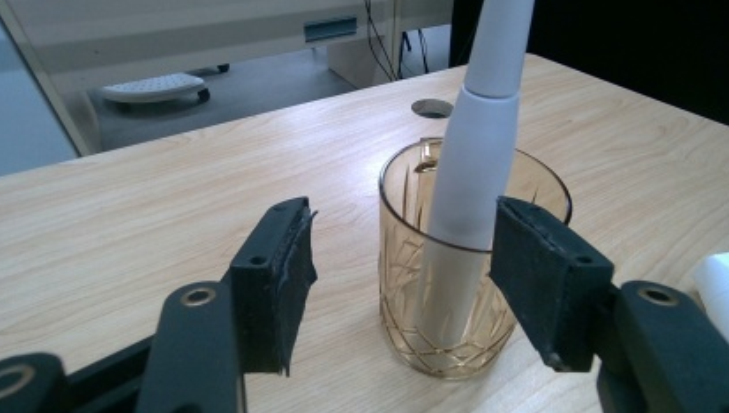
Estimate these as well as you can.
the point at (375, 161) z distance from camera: 14 inches.
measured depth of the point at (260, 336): 3 inches.
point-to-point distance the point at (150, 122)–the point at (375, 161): 59 inches.
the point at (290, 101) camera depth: 67 inches.
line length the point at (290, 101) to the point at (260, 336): 68 inches.
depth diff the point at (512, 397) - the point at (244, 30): -41 inches.
